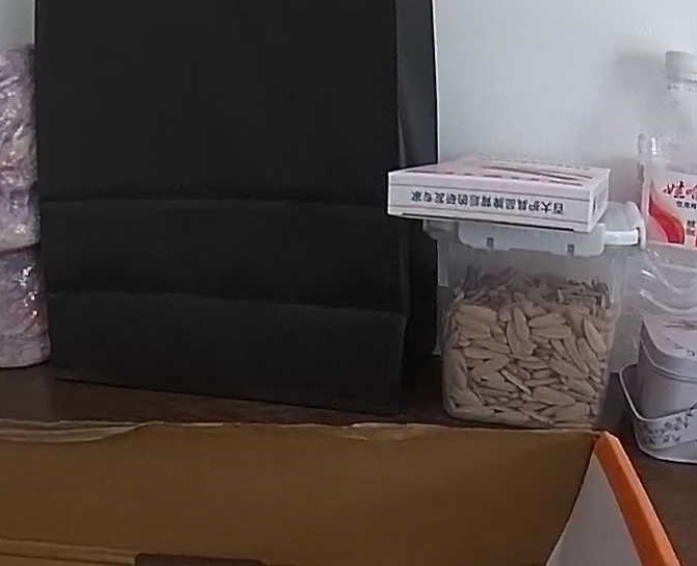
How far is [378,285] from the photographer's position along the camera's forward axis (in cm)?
44.3

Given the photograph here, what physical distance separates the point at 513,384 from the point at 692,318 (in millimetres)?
129

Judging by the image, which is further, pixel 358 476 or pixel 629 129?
pixel 629 129

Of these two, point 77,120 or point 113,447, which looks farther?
point 77,120

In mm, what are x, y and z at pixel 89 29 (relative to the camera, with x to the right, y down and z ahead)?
(-162, -170, 465)

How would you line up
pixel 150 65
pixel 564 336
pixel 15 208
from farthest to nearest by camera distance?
pixel 15 208
pixel 150 65
pixel 564 336

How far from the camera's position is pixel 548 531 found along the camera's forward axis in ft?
0.95

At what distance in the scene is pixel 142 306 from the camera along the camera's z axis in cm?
49.5

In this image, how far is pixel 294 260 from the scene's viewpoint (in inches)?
17.97

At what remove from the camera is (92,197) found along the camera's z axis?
1.616 ft

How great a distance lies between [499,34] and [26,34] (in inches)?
14.88

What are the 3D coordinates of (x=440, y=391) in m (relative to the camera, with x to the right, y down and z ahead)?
(0.058, 0.068, 0.482)

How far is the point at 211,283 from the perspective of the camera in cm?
47.8

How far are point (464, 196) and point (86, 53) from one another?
269 millimetres

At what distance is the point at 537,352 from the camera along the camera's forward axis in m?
0.42

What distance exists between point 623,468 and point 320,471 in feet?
0.37

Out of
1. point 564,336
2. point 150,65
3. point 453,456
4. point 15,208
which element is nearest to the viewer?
point 453,456

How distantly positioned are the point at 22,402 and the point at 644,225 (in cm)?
40.8

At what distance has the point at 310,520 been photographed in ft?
0.97

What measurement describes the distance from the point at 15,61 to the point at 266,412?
0.30 metres

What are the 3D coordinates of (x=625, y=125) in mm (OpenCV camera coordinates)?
(184, -112, 492)

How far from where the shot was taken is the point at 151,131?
469 millimetres

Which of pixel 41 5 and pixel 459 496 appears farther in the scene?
pixel 41 5
